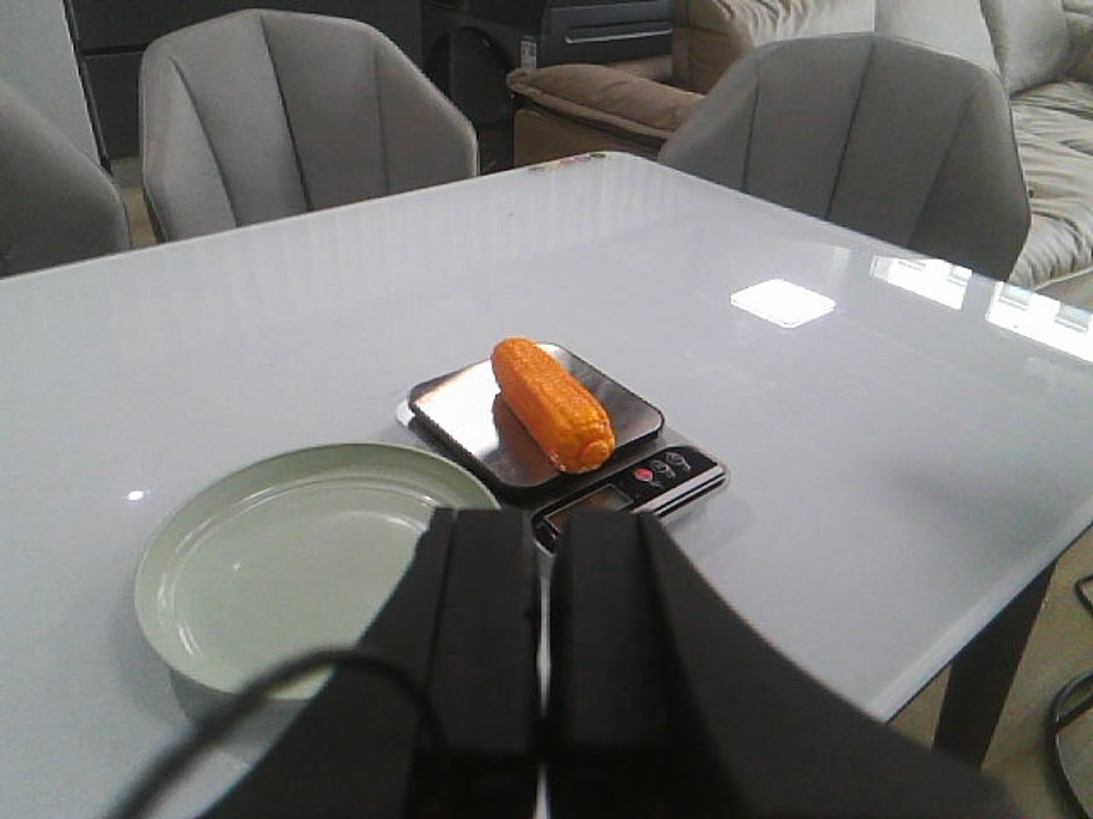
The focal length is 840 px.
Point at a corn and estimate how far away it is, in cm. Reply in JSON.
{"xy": [564, 417], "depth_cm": 50.2}
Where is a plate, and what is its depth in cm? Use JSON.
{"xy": [279, 563], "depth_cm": 48.0}
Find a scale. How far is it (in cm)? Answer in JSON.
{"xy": [654, 473], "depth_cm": 53.9}
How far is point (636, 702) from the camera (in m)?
0.079
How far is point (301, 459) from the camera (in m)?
0.540
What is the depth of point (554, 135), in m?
2.060
